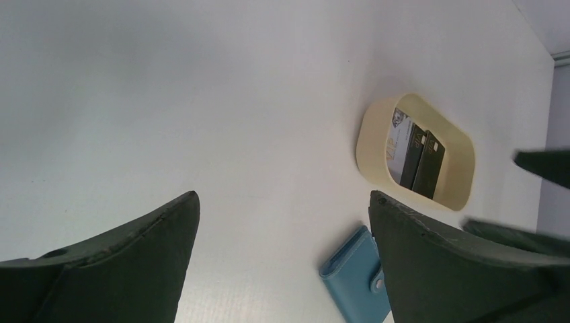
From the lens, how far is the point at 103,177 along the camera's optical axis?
18.4 centimetres

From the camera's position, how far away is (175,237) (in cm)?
11.7

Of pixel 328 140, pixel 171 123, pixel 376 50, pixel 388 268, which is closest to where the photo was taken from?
pixel 388 268

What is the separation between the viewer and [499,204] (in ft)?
1.761

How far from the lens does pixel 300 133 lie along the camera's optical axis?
0.888 ft

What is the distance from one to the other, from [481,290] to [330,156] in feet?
0.760

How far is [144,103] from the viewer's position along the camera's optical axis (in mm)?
196

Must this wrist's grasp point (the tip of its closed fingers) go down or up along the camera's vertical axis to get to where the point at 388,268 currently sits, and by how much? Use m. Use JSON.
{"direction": "down", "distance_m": 0.027}

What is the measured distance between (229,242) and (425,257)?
0.174 m

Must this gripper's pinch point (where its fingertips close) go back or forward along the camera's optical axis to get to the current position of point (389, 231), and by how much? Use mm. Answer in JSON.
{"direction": "back", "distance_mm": 30}

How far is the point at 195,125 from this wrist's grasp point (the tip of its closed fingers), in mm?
104

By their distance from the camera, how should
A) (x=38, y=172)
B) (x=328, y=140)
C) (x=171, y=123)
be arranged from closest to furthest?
(x=38, y=172) < (x=171, y=123) < (x=328, y=140)

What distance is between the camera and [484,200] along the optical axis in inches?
19.66

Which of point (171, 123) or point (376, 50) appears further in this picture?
point (376, 50)

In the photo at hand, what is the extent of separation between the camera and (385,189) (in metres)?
0.340

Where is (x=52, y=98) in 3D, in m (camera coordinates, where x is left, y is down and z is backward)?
(0.137, -0.038, -0.168)

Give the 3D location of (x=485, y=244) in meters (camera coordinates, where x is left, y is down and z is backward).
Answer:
(-0.056, 0.023, -0.080)

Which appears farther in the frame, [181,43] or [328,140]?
[328,140]

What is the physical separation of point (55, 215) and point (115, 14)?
0.131 meters

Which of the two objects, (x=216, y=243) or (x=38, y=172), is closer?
(x=38, y=172)

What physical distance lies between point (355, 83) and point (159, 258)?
26.7 centimetres

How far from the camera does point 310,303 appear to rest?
284mm

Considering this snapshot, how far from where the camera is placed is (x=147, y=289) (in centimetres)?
9.4

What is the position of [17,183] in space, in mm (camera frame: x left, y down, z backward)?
(151, 12, -161)

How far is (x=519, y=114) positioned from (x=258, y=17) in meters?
0.601

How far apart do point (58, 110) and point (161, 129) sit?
0.058 m

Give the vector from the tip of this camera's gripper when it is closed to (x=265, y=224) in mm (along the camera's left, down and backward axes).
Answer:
(16, 36, -104)
